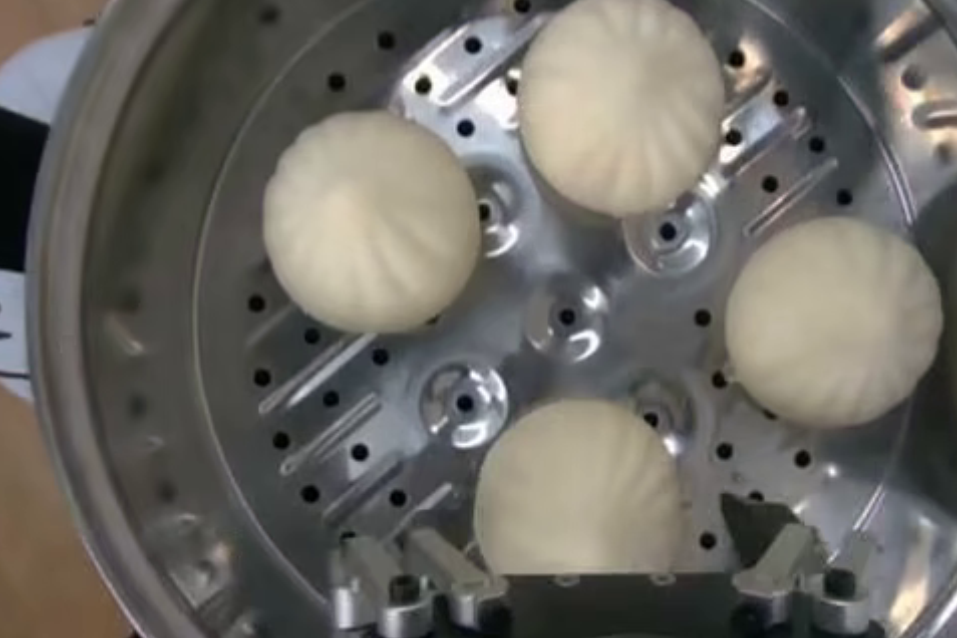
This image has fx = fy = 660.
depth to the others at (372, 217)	21 centimetres
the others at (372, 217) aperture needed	7 centimetres
